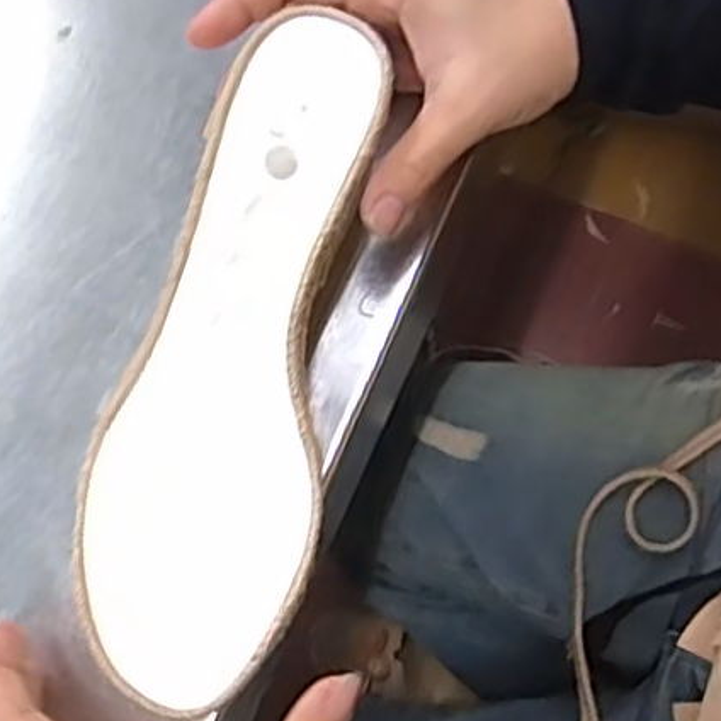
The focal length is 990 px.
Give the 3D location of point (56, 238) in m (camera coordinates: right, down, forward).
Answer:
(-0.121, -0.048, 0.407)

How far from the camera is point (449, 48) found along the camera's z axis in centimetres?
34.4

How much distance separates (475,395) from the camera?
0.581 metres

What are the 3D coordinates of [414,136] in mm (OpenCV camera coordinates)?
(19, -78, 350)

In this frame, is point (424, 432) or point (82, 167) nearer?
point (82, 167)

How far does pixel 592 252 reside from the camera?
4.009 ft

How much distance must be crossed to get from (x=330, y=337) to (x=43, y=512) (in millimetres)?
128

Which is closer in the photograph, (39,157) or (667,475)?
(39,157)

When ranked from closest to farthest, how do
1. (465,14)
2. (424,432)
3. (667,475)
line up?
(465,14) → (667,475) → (424,432)

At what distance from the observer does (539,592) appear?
54.7cm

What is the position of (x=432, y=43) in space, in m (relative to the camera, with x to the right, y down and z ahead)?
(0.026, -0.110, 0.348)

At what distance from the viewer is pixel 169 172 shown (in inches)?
16.29

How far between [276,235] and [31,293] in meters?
0.114

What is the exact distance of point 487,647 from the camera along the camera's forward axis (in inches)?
24.73

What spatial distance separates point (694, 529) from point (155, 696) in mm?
290

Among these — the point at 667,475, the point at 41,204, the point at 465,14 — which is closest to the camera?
the point at 465,14

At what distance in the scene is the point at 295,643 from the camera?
103.0cm

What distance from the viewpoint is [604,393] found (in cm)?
56.2

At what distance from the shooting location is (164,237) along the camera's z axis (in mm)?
405

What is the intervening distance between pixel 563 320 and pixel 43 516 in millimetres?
914

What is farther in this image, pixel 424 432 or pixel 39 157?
pixel 424 432

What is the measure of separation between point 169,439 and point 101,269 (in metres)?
0.084

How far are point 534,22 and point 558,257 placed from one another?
892 millimetres
